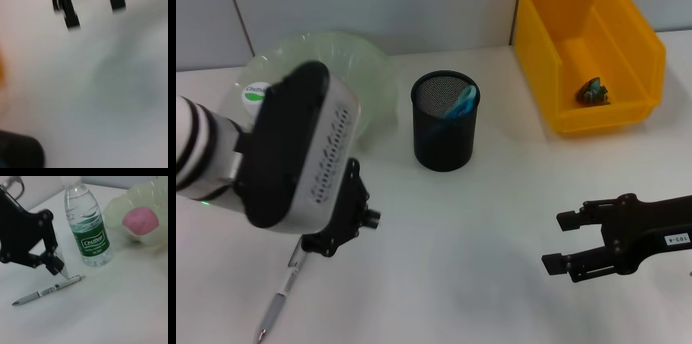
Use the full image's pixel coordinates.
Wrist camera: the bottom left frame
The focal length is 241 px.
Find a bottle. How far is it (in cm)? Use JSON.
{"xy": [88, 228], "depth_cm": 41.3}
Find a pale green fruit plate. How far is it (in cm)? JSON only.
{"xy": [166, 200], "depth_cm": 53.7}
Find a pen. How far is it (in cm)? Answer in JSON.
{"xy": [48, 291], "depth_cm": 45.3}
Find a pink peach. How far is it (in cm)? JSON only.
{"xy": [141, 220], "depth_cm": 44.2}
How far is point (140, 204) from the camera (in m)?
0.55
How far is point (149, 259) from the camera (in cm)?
43.4
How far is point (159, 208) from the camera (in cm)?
53.9
